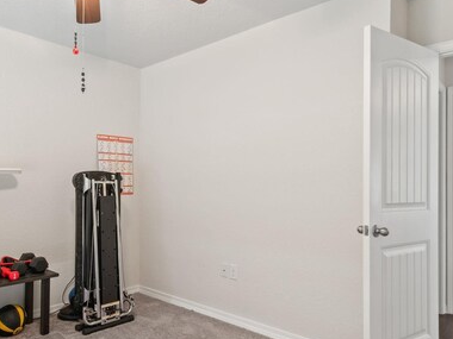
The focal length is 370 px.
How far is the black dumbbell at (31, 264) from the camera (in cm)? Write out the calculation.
Edge pixels: (18, 263), (48, 263)
True size ≈ 23.8 cm
Size in the image = 48 − 18 = 30 px
Depth = focal length × true size / size in the image = 370 × 23.8 / 30 = 293.5 cm
